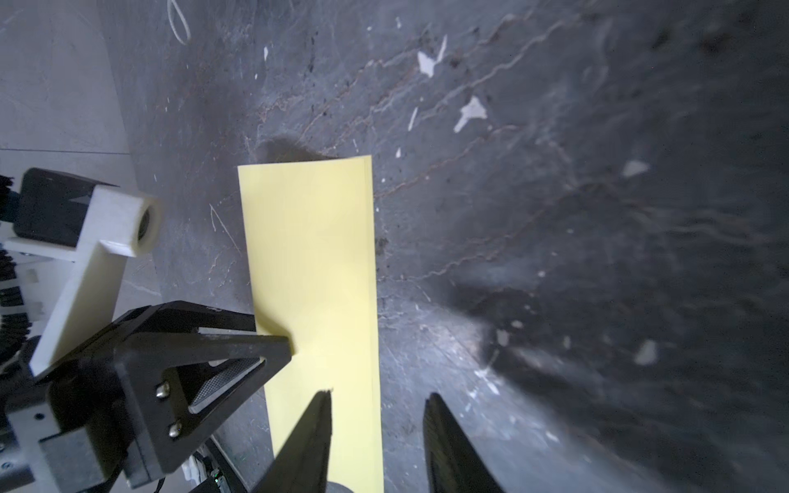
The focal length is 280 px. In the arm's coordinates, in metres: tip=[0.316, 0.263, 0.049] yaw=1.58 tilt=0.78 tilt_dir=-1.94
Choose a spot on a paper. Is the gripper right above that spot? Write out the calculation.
Paper: at (305, 202)
Spot straight below the gripper: (430, 358)
Offset right in the image ≈ -0.074 m
Offset up in the image ≈ 0.061 m
Image right, in the arm's axes = (cos(yaw), sin(yaw)) = (cos(1.58), sin(1.58)) = (-0.009, 1.000)
Image up, in the arm's axes = (-sin(yaw), cos(yaw)) = (-1.000, -0.009)
Move = offset right × image right + offset up × image up = -0.074 × (-0.009, 1.000) + 0.061 × (-1.000, -0.009) = (-0.060, -0.075) m
Target = tip + move = (0.316, 0.263) + (-0.060, -0.075) = (0.256, 0.188) m
Length of the move = √((-0.060)² + (-0.075)²) = 0.096 m
Lined up (within 0.02 m)? 0.096 ≥ 0.02, so no
